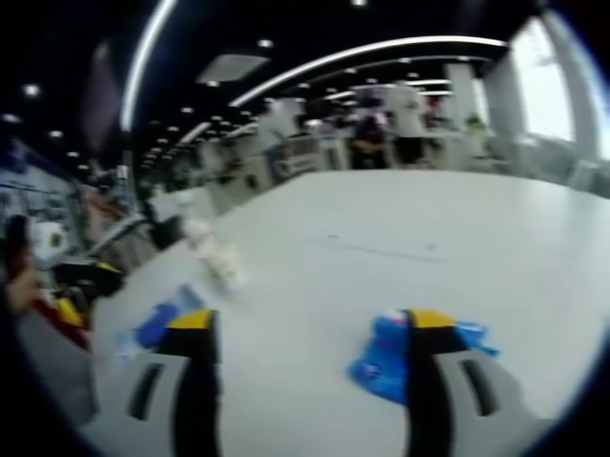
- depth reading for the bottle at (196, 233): 13 inches
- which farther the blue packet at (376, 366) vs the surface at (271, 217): the surface at (271, 217)
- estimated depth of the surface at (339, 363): 7 inches
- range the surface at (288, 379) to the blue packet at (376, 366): 4 inches
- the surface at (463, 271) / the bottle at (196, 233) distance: 18 inches
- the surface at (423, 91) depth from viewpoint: 143 inches
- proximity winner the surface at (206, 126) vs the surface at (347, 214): the surface at (347, 214)
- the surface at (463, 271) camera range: 9 inches
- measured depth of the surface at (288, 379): 6 inches
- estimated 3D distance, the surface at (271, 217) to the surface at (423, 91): 213 inches
